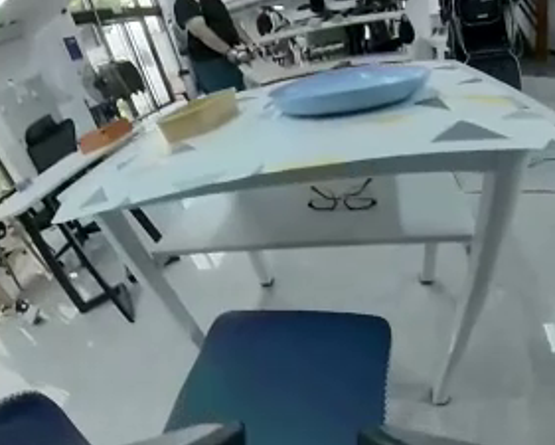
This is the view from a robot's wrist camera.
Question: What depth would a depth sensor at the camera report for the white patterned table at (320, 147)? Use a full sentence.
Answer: Looking through the camera, the white patterned table at (320, 147) is about 32.1 cm away.

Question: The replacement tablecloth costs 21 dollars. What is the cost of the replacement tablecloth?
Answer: 21 dollars

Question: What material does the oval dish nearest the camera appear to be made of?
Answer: Most likely plastic

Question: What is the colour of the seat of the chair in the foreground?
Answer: The seat of the chair is dark blue.

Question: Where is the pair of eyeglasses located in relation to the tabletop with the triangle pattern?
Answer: On the shelf beneath the tabletop

